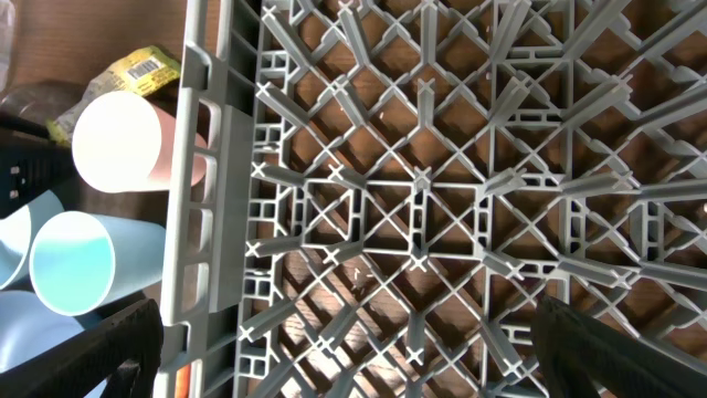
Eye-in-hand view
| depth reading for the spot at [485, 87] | 287mm |
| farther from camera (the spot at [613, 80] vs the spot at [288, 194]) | The spot at [288, 194] |
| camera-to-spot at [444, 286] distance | 288mm |
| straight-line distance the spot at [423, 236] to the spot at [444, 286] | 45mm |
